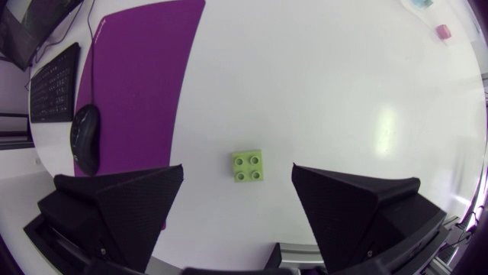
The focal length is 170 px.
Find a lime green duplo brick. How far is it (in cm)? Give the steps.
Position in the image: (246, 160)
Edge pixels: (233, 167), (261, 165)
Size in pixels = sqrt((261 - 233)**2 + (167 - 165)**2) = 28 px
Actual size ~ 3.1 cm
Depth = focal length * actual size / size in pixels = 170 * 3.1 / 28 = 18.8 cm
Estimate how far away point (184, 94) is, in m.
0.208
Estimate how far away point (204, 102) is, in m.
0.204
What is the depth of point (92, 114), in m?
0.209
